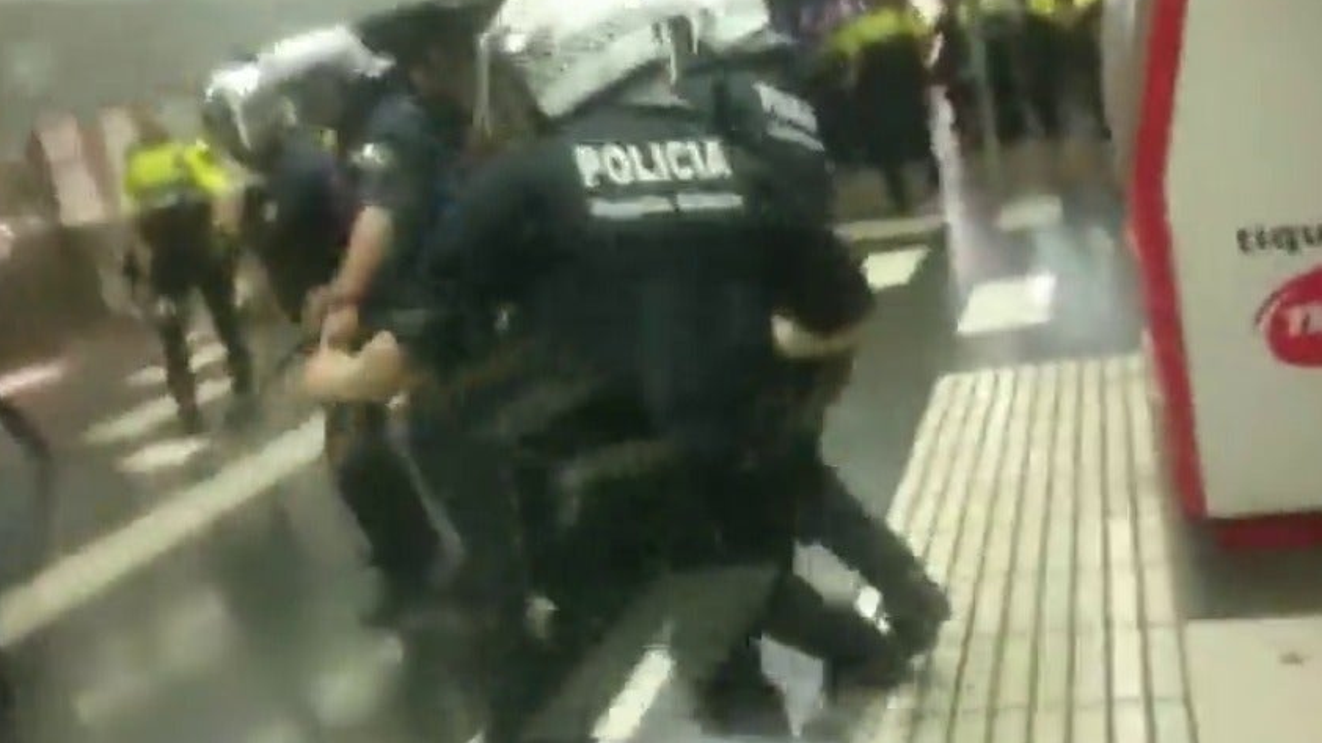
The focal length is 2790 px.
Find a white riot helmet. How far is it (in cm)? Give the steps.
Location: (567, 40)
Opposite edges: (479, 63), (650, 18)
Apparent size = sqrt((650 - 479)^2 + (63 - 18)^2) = 177 px
Actual size ≈ 31.4 cm
Depth = focal length * actual size / apparent size = 2790 * 31.4 / 177 = 494.9 cm
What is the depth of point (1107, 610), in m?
5.830
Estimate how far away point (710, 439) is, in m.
5.239
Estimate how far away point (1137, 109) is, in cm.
597.3
